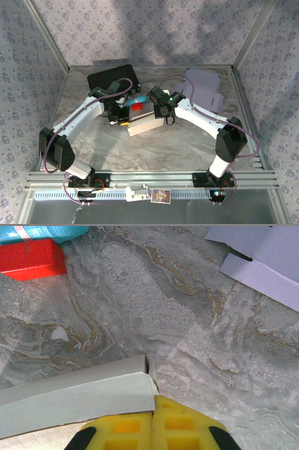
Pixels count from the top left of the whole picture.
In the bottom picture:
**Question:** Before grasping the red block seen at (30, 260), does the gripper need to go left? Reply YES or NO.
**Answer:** YES.

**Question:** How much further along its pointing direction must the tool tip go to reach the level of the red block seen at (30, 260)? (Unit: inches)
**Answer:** 5.6 in more.

